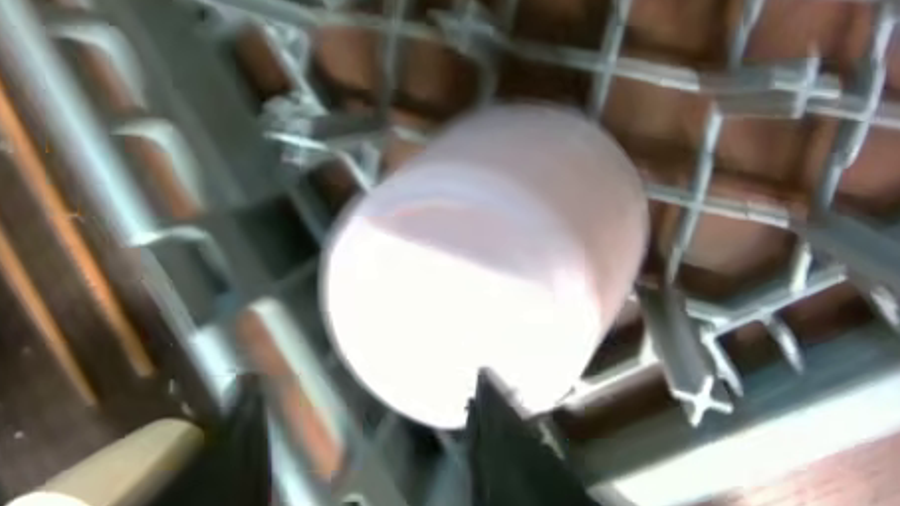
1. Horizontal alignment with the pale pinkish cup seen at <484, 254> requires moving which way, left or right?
right
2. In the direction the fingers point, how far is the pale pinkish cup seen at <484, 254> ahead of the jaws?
0.035 m
